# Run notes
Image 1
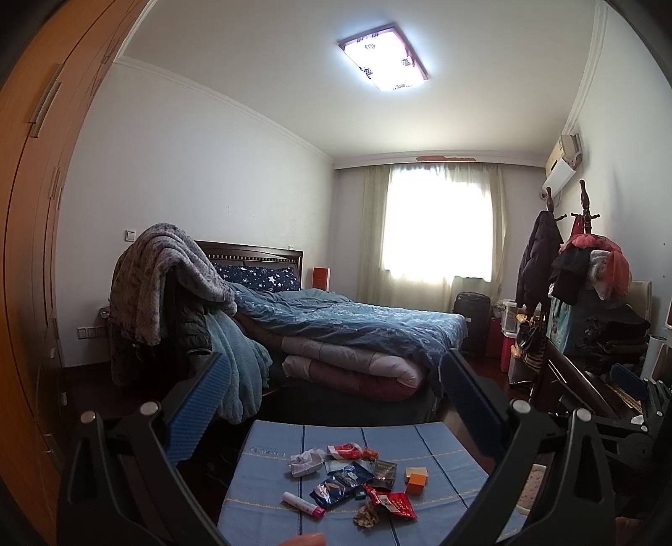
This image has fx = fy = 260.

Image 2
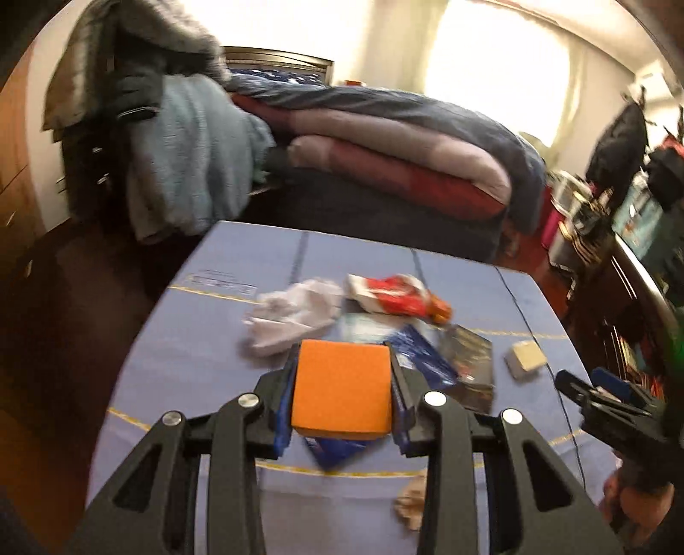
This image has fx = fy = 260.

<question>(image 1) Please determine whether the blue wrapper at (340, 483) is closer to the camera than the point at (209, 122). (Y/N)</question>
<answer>Y</answer>
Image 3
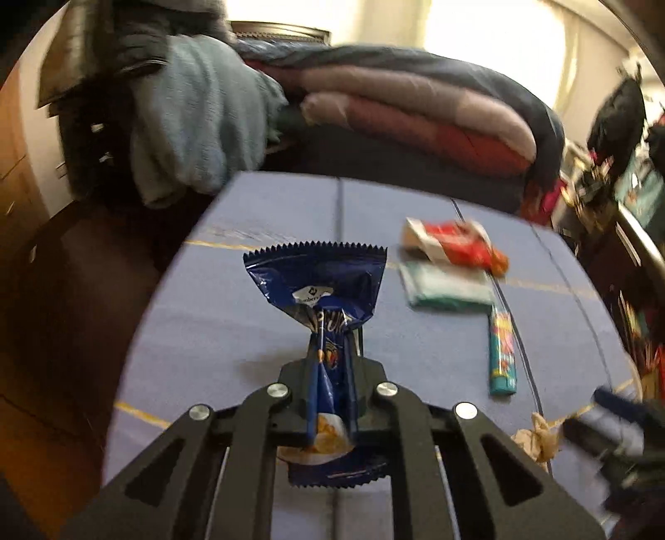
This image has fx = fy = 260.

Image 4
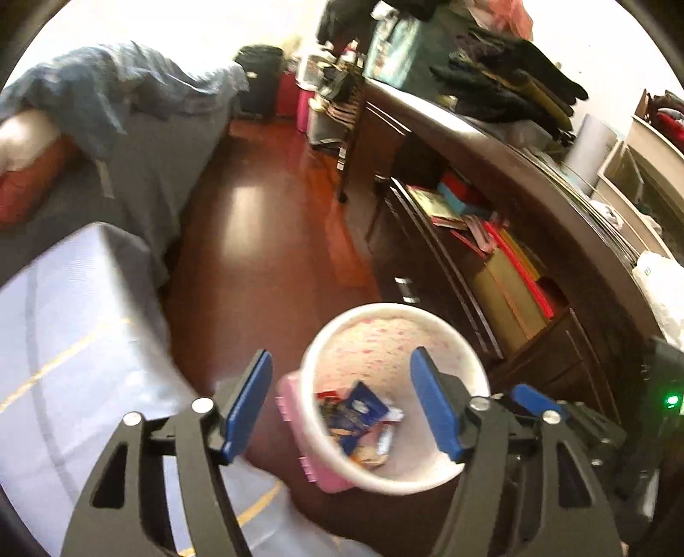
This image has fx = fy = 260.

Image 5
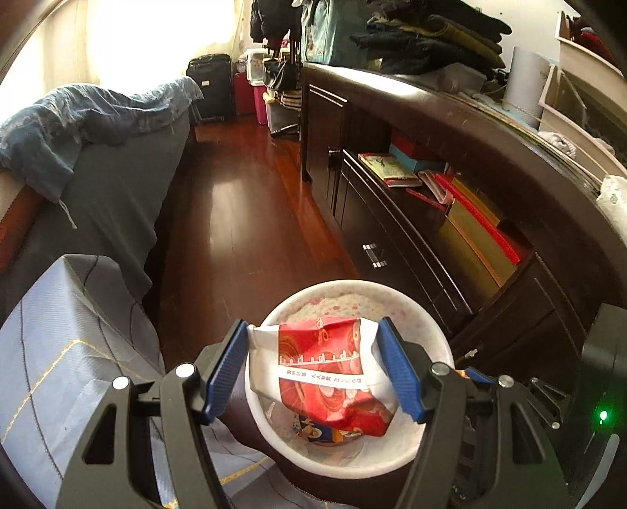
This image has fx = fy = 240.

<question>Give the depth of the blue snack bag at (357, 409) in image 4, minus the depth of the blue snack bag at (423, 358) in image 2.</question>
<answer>0.6 ft</answer>
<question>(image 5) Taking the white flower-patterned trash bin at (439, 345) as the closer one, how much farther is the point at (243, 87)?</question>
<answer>5.2 ft</answer>
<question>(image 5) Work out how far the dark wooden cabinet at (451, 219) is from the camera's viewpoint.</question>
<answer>1.6 ft</answer>
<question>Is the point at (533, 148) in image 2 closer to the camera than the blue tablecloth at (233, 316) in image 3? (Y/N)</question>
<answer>N</answer>
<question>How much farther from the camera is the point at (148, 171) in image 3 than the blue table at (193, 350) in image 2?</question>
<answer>0.4 ft</answer>
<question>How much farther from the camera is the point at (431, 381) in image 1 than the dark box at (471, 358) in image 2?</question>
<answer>1.8 ft</answer>
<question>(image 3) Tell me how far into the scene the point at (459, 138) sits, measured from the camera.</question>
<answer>1.3 ft</answer>
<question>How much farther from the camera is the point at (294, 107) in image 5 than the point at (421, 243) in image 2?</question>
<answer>2.4 ft</answer>
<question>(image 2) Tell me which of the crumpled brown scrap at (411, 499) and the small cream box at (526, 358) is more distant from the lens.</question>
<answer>the small cream box</answer>
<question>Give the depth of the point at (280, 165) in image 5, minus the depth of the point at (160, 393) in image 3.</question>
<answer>4.1 ft</answer>
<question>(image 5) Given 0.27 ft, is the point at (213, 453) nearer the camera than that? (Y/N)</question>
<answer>N</answer>
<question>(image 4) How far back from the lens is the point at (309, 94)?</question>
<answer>5.5 ft</answer>
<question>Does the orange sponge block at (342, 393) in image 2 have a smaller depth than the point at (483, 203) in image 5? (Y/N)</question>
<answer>Y</answer>
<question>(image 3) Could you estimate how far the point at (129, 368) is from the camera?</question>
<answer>0.4 ft</answer>
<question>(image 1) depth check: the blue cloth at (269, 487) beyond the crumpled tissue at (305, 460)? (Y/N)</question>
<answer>N</answer>
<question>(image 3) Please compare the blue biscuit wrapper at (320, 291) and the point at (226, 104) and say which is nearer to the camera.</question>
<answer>the blue biscuit wrapper at (320, 291)</answer>
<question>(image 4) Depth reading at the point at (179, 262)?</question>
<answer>2.6 ft</answer>
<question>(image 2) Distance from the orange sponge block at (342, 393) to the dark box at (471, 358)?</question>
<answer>0.6 ft</answer>
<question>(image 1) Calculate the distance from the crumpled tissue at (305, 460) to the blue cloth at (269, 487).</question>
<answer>0.3 ft</answer>
